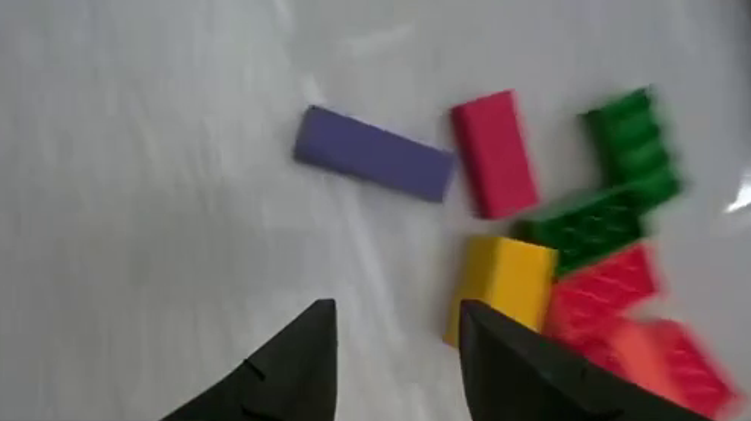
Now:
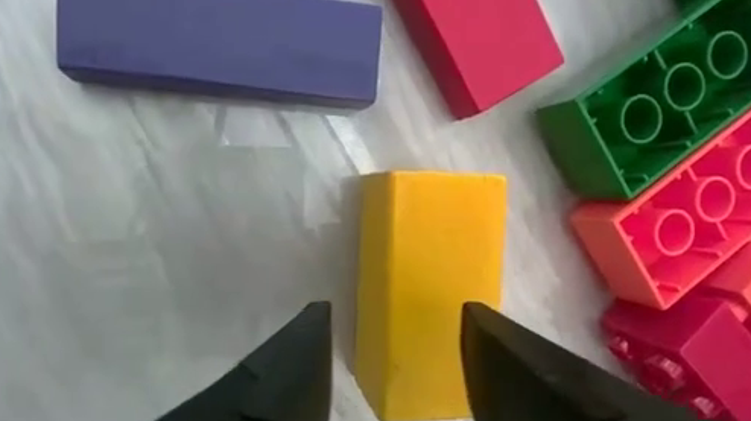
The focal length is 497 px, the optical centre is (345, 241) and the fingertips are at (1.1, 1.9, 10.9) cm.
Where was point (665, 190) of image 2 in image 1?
[579, 280]
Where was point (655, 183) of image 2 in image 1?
[574, 275]
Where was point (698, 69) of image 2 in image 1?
[603, 222]
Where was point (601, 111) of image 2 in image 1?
[551, 231]
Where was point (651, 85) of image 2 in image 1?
[577, 224]
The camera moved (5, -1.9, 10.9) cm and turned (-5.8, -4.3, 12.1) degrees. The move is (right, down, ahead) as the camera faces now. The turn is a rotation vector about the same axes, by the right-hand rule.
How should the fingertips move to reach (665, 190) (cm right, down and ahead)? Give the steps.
Match in image 1: (579, 280)
Lens distortion: small
Without the rotation = (579, 280) rotated by (5.8, 4.3, -12.1) degrees = (624, 174)
Parallax in x = 624 - 665 = -41 px
Pixels from centre = 624 - 345 = 279 px
Depth = (focal length * move right - pixels from centre * move ahead) / parallax = (497 * 5 - 279 * 10.9) / (-41) = (2485 - 3041.1) / (-41) = -556.1 / (-41) = 13.6 cm
Right of the camera = (x - centre x) * depth / focal length = (665 - 345) * 13.6 / 497 = 8.8 cm
Down from the camera = (y - centre y) * depth / focal length = (190 - 241) * 13.6 / 497 = -1.4 cm
Offset = (right, down, depth) - fingertips = (8.8, -1.4, 13.6) - (1.1, 1.9, 10.9) = (7.7, -3.3, 2.7) cm
Between the fingers? no
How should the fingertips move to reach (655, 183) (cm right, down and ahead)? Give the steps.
Match in image 1: (574, 275)
Lens distortion: small
Without the rotation = (574, 275) rotated by (5.8, 4.3, -12.1) degrees = (618, 170)
Parallax in x = 618 - 655 = -37 px
Pixels from centre = 618 - 345 = 273 px
Depth = (focal length * move right - pixels from centre * move ahead) / parallax = (497 * 5 - 273 * 10.9) / (-37) = (2485 - 2975.7) / (-37) = -490.7 / (-37) = 13.3 cm
Right of the camera = (x - centre x) * depth / focal length = (655 - 345) * 13.3 / 497 = 8.3 cm
Down from the camera = (y - centre y) * depth / focal length = (183 - 241) * 13.3 / 497 = -1.6 cm
Offset = (right, down, depth) - fingertips = (8.3, -1.6, 13.3) - (1.1, 1.9, 10.9) = (7.2, -3.5, 2.4) cm
Between the fingers? no
